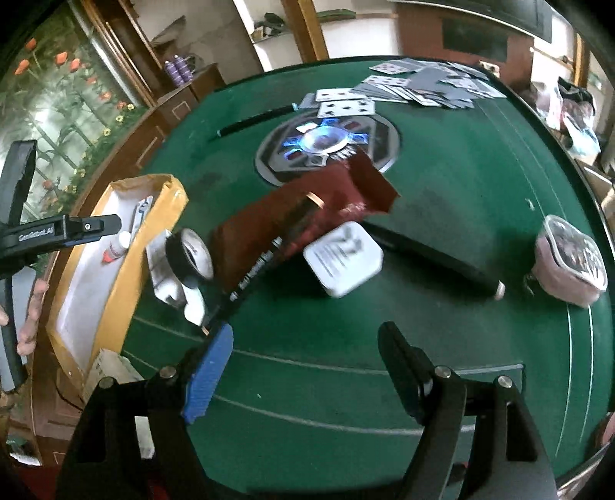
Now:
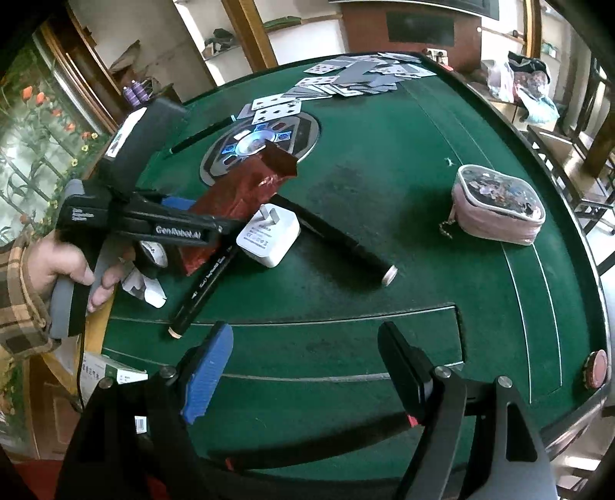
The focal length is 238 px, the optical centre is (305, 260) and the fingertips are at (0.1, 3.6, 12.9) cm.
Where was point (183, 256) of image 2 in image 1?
[238, 270]
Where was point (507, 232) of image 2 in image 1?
[577, 296]
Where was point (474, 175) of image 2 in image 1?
[558, 230]
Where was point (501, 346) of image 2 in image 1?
[549, 406]
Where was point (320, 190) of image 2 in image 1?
[405, 213]
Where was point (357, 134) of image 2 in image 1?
[439, 153]
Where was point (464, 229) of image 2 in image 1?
[542, 286]
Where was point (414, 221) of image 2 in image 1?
[499, 268]
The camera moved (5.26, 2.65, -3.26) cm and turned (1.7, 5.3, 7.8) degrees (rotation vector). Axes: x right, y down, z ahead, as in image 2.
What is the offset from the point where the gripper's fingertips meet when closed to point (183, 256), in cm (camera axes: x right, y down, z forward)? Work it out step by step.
Match in image 1: (238, 270)
Lens distortion: too large to triangulate
Depth: about 22.4 cm
Right of the camera: about -12.6 cm
Down from the camera: about -0.4 cm
Offset = (right, down, depth) - fingertips = (-12.6, -0.4, 22.4) - (0.1, 3.6, 12.9) = (-12.7, -4.0, 9.5) cm
Is that point where the fingertips would close? no
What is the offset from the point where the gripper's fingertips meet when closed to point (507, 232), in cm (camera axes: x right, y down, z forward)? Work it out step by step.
Match in image 1: (577, 296)
Lens distortion: too large to triangulate
Depth: about 15.1 cm
Right of the camera: about 17.8 cm
Down from the camera: about -2.4 cm
Offset = (right, down, depth) - fingertips = (17.8, -2.4, 15.1) - (0.1, 3.6, 12.9) = (17.7, -6.0, 2.2) cm
Is that point where the fingertips would close? no
